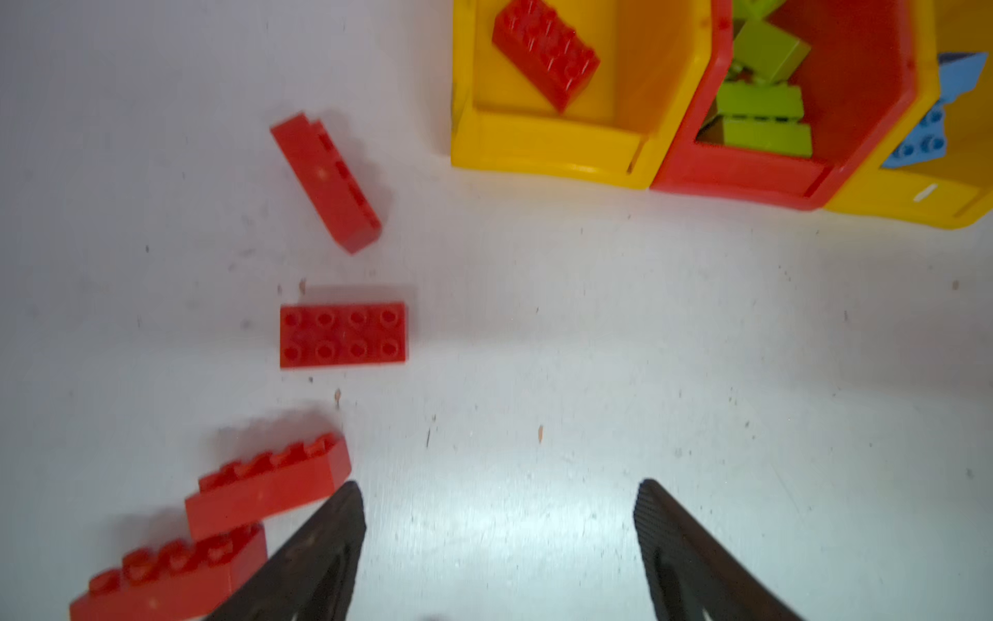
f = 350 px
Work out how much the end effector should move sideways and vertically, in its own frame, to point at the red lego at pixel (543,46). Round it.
In the gripper's frame, pointing the fingers straight at the red lego at pixel (543,46) calls for a shift of 3 centimeters right and 12 centimeters up.
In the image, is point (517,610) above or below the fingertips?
In the image, point (517,610) is below the fingertips.
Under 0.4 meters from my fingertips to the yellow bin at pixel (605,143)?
Yep.
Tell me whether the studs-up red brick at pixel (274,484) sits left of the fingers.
Yep.
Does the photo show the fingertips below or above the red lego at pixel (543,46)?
In the photo, the fingertips are below the red lego at pixel (543,46).
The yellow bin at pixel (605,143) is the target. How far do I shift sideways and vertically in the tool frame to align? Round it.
The sideways and vertical offset from the gripper's axis to the yellow bin at pixel (605,143) is 6 centimeters right and 8 centimeters up.
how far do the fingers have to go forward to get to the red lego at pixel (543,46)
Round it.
I'd say 19 centimeters.
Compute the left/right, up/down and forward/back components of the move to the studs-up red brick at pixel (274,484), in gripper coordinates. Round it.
Move the gripper 11 centimeters left, 6 centimeters down and 5 centimeters forward.
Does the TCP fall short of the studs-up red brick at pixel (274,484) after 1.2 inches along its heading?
Yep.
